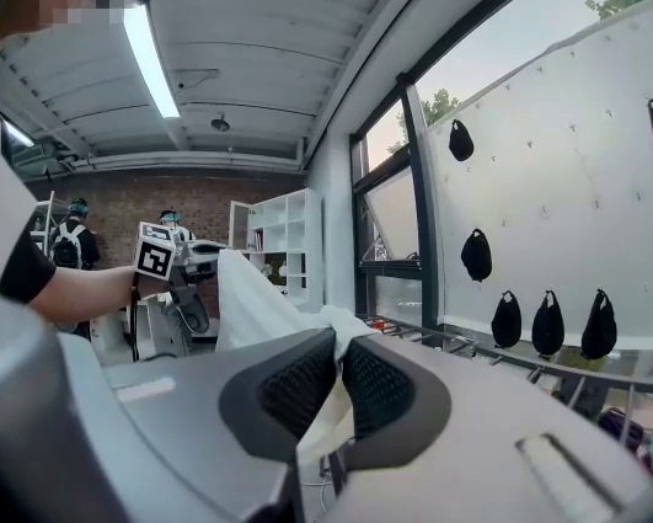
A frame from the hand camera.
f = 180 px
> If you measured from the camera, would the surface at (423,95) or the surface at (301,288) be closer?
Going with the surface at (423,95).
> What is the distance between the camera and the surface at (337,235)?
It's about 1.86 meters away.
> between the surface at (346,277) and the surface at (492,331) which is further from camera
The surface at (346,277) is the farther one.
> Is it more than 5.9 meters from the camera to the surface at (225,185)? Write 1 for yes and 0 for no.
0
> dist the surface at (346,277) to the surface at (301,288)?
About 0.57 meters.
